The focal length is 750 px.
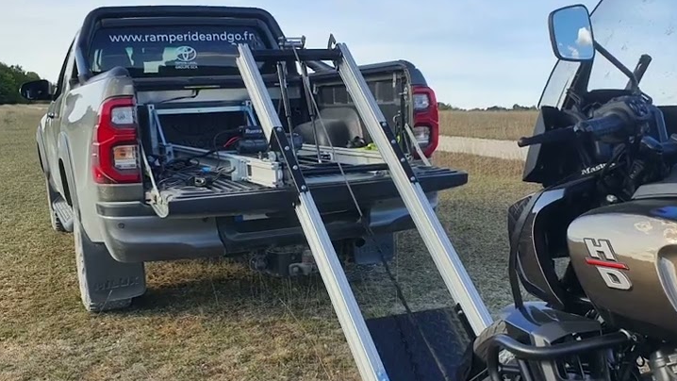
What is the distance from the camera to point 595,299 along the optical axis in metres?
1.93

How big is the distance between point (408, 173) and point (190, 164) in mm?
1850

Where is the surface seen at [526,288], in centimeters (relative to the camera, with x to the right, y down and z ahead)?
(57, 30, 226)

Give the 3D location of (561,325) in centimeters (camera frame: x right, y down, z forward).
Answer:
(62, 38, 206)

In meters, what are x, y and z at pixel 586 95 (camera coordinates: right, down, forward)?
(0.72, -0.27, 2.17)

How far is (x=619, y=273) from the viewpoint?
181 centimetres

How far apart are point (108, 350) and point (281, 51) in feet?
6.61

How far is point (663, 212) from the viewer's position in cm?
173

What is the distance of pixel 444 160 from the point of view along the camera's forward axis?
13.8 m

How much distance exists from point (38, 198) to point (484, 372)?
380 inches

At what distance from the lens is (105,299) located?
195 inches

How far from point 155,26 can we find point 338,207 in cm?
255

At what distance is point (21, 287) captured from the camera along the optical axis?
19.2ft

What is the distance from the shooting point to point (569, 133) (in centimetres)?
205

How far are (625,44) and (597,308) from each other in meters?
0.79

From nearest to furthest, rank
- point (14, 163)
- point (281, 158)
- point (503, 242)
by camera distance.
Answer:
point (281, 158) < point (503, 242) < point (14, 163)

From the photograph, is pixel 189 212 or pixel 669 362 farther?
pixel 189 212

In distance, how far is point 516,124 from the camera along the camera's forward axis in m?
15.7

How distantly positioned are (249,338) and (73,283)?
6.80 feet

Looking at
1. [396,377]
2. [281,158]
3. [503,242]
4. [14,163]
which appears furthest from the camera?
[14,163]

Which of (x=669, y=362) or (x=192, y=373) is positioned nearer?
(x=669, y=362)

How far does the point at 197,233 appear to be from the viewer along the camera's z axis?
415 centimetres

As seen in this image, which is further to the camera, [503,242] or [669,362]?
[503,242]
